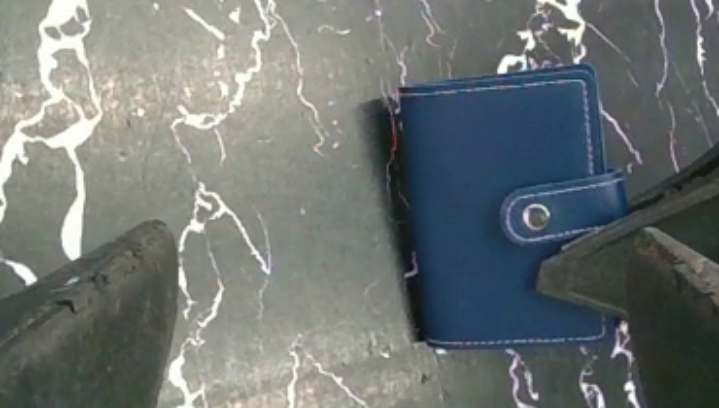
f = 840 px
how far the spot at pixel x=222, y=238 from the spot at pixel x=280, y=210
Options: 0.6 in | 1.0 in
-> 1.0 in
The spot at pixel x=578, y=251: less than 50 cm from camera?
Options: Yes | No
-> Yes
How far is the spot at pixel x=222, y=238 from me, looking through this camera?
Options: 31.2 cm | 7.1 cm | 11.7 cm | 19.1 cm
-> 31.2 cm
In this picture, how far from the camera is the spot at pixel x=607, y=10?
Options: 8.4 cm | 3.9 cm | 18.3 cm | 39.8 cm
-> 39.8 cm
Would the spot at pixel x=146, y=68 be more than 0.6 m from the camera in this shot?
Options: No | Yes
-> No
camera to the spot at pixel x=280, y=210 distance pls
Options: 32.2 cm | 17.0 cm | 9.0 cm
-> 32.2 cm
